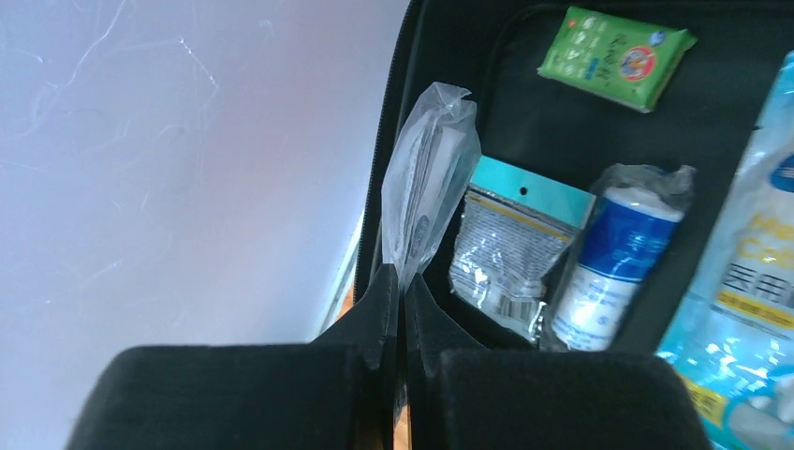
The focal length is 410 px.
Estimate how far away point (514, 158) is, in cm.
24.6
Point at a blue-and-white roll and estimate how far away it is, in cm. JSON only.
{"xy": [613, 254], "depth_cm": 18.8}
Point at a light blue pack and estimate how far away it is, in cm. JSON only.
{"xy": [758, 263], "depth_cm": 16.7}
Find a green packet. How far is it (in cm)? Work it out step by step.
Position in the image: (613, 56)
Opposite edges: (557, 33), (673, 74)
Size in the image = sqrt((673 - 557)^2 + (74 - 33)^2) = 123 px
Actual size: about 5.8 cm
Distance = focal length * actual size / size in the image = 410 * 5.8 / 123 = 19.3 cm
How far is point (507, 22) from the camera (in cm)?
23.3
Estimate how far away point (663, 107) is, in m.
0.19
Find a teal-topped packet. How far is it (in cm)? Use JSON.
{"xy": [510, 247], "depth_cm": 23.7}
